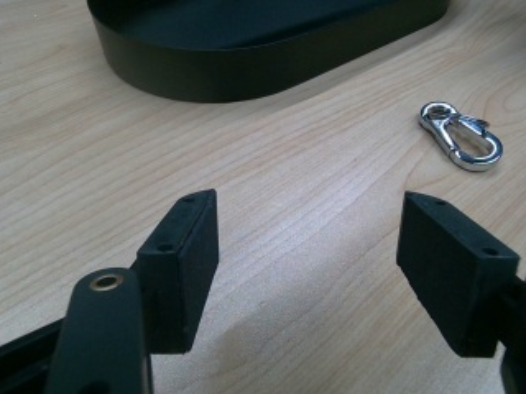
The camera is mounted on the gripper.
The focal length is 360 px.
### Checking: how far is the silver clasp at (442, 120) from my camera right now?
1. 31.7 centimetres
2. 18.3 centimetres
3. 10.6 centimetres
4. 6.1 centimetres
2

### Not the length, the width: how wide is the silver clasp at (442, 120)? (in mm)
23 millimetres

